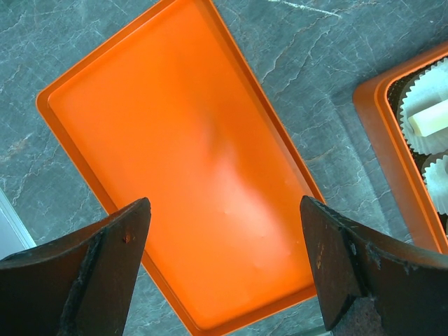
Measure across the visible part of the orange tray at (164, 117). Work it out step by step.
Physical span ≈ 33.2 cm
Edge pixels: (112, 37), (292, 305)
Apparent span = √((292 - 112)² + (305 - 37)²) = 323 px
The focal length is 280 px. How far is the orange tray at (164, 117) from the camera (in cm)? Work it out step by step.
Distance = focal length × physical span / apparent span = 280 × 33.2 / 323 = 28.8 cm
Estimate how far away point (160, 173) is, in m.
0.287
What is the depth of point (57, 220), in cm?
31.3
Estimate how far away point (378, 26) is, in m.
0.238
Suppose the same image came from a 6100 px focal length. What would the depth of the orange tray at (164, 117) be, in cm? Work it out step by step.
Distance = focal length × physical span / apparent span = 6100 × 33.2 / 323 = 627.0 cm
